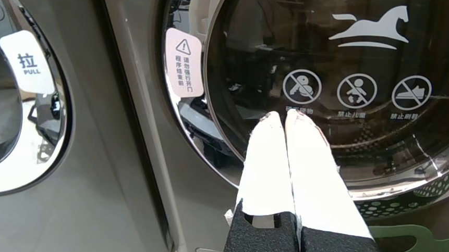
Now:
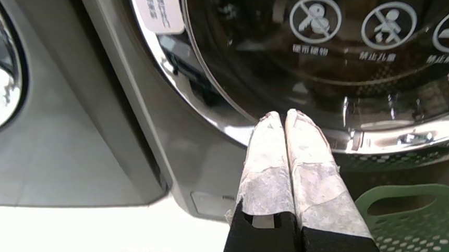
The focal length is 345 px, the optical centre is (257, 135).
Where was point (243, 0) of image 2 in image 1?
[247, 72]
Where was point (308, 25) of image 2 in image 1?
[297, 90]
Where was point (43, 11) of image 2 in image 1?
[93, 83]
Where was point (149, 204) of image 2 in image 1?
out of view
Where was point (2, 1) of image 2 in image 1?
[66, 76]
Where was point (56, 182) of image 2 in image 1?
[70, 241]
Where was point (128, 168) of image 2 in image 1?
[139, 226]
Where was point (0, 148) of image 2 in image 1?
[27, 202]
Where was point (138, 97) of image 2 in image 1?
[159, 153]
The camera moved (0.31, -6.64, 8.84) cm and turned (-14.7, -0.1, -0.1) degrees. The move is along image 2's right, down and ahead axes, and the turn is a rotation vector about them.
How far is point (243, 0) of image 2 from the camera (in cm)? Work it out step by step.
Match in image 1: (247, 72)
Lens distortion: small
Without the rotation = (247, 72) rotated by (14.7, 0.1, 0.1) degrees = (247, -26)
Parallax in y = -26 − 0 = -26 px
Pixels from centre = -26 − 135 = -161 px
Depth = (focal length × move down − pixels from centre × move ahead) ÷ parallax = (345 × (-6.64) − (-161) × 8.84) ÷ (-26) = (-2290.8 − (-1423.24)) ÷ (-26) = -867.56 ÷ (-26) = 33.4 cm
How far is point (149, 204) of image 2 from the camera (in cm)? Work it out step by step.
Match in image 1: out of view, so can't triangulate
Depth ≈ 85.4 cm
